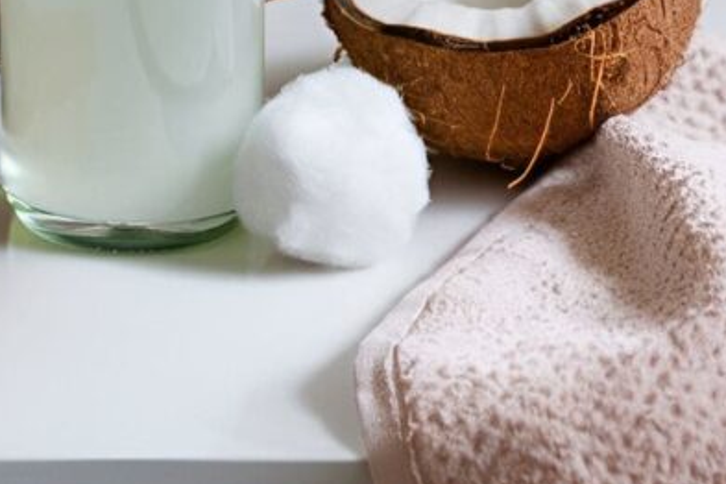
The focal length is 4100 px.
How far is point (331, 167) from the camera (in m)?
1.095
